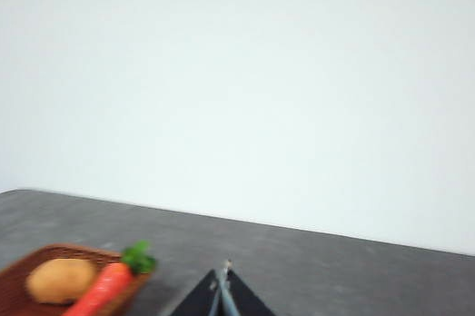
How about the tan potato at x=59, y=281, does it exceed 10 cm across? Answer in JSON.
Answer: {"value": false}
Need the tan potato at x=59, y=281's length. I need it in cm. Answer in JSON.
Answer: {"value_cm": 9.0}
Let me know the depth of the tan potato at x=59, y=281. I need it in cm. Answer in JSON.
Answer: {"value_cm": 54.1}
